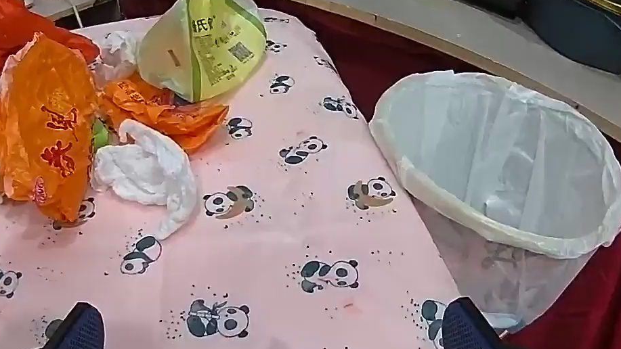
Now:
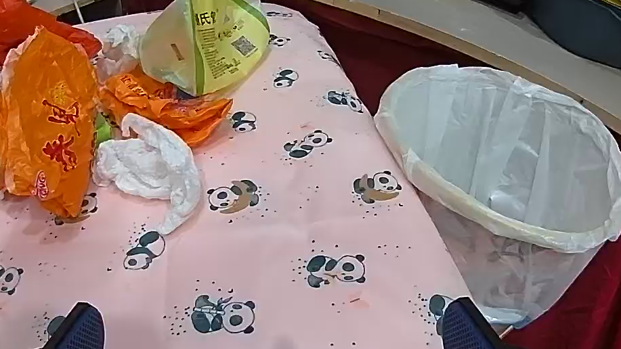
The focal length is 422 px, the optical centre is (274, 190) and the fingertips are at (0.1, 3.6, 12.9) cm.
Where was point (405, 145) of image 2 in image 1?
[400, 152]
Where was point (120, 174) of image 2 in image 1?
[117, 179]
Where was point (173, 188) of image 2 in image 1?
[170, 194]
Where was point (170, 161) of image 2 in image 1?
[166, 167]
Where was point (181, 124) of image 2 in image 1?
[178, 130]
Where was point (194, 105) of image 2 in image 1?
[190, 111]
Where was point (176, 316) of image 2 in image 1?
[171, 321]
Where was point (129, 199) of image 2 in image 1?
[126, 205]
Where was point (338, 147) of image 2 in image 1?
[332, 154]
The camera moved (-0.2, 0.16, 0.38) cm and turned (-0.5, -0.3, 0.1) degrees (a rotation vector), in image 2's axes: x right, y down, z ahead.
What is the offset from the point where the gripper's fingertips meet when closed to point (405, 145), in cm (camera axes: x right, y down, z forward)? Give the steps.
Match in image 1: (400, 152)
Lens distortion: small
Without the rotation = (400, 152) rotated by (0.5, 0.3, -0.1) degrees = (402, 148)
Parallax in x = 402 − 405 = -3 px, too small to triangulate
Depth ≈ 30.6 cm
Right of the camera ≈ 9.9 cm
Down from the camera ≈ -3.4 cm
Offset = (right, down, depth) − fingertips = (9.9, -3.4, 30.6) − (0.1, 3.6, 12.9) = (9.8, -7.0, 17.7) cm
Between the fingers? no
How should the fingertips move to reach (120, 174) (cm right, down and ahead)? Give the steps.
Match in image 1: (117, 179)
Lens distortion: small
Without the rotation = (117, 179) rotated by (0.5, 0.3, -0.1) degrees = (119, 176)
Parallax in y = 176 − 174 = 2 px, too small to triangulate
Depth ≈ 28.8 cm
Right of the camera ≈ -11.1 cm
Down from the camera ≈ -1.2 cm
Offset = (right, down, depth) − fingertips = (-11.1, -1.2, 28.8) − (0.1, 3.6, 12.9) = (-11.2, -4.8, 15.9) cm
Between the fingers? no
